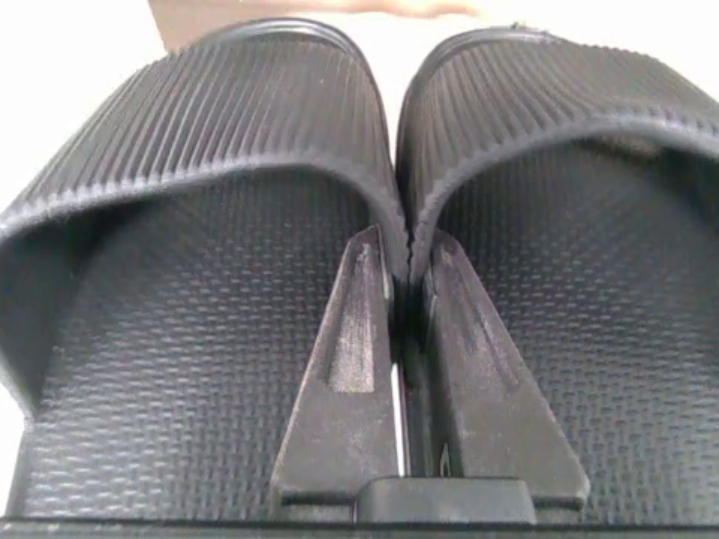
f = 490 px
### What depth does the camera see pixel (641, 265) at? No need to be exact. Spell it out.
Six inches.

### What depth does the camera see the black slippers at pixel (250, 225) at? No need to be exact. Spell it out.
Seven inches.

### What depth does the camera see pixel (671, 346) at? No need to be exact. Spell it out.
Six inches.

